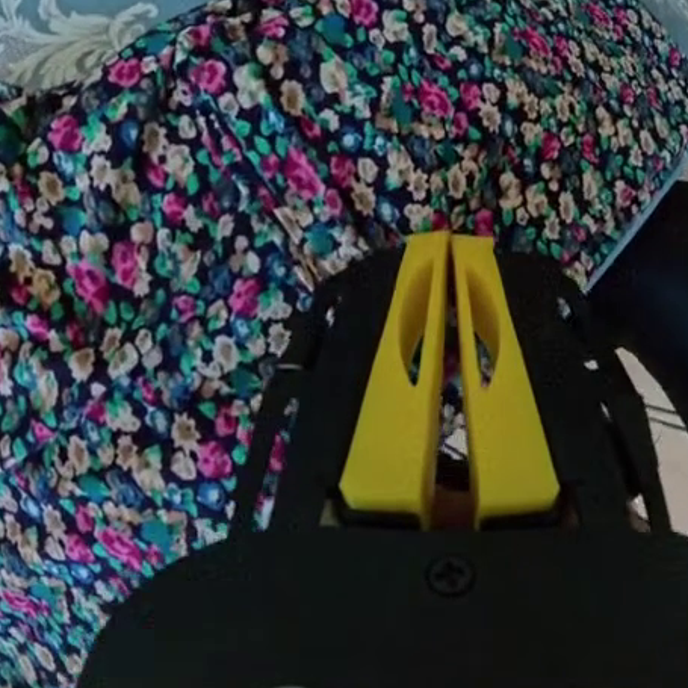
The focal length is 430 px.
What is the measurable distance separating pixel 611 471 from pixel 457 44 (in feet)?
0.64

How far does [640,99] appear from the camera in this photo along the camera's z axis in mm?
185

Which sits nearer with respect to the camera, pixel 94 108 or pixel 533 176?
pixel 94 108

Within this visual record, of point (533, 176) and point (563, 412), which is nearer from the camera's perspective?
point (563, 412)

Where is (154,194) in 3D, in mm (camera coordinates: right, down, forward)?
(-78, -55, 158)

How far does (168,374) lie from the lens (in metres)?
0.17

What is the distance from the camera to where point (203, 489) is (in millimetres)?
168

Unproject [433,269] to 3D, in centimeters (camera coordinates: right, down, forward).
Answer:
(2.2, -1.9, 10.5)

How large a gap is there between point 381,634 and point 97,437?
15.3 cm

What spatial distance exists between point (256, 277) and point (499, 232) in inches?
4.35

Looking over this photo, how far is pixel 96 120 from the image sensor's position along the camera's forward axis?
0.462 feet

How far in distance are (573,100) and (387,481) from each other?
0.710 ft

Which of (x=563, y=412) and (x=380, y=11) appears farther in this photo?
(x=380, y=11)

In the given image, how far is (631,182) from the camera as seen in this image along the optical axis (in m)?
0.19

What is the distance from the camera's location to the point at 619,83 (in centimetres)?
18.2

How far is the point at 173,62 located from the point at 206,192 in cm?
5.5

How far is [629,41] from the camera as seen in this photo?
0.598ft

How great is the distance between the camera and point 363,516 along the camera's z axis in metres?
0.07

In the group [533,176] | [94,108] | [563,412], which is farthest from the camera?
[533,176]

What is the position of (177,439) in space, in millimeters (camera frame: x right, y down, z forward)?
(-67, 39, 167)

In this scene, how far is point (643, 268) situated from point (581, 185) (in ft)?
0.44

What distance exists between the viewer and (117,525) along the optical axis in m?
0.16

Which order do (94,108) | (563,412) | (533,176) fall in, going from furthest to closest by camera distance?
1. (533,176)
2. (94,108)
3. (563,412)
